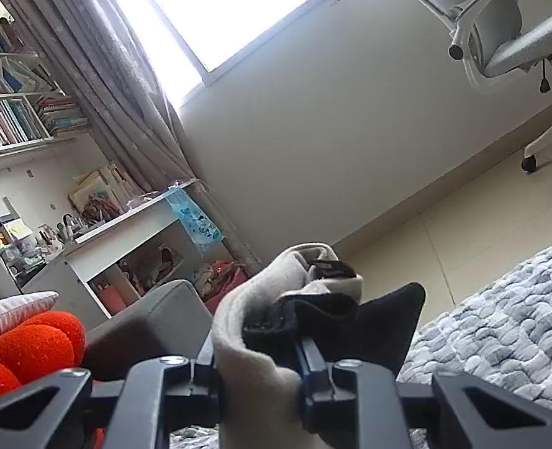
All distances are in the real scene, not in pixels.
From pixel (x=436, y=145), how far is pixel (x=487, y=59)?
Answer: Roughly 0.64 meters
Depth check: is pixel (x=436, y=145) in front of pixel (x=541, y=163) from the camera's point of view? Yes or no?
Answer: No
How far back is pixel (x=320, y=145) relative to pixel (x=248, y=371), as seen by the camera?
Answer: Roughly 2.00 meters
